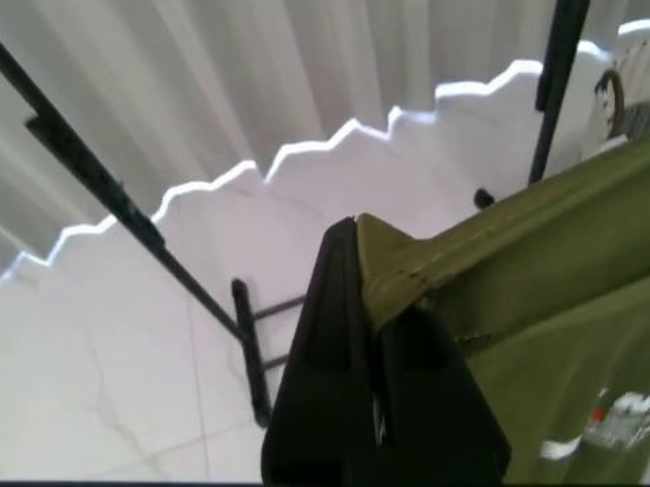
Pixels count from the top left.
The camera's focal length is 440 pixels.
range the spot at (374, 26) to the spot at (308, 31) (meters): 0.19
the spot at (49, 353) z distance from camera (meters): 1.23
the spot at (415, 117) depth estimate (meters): 1.46
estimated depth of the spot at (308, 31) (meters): 1.18
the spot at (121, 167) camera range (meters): 1.31
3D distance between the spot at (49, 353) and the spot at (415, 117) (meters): 1.34
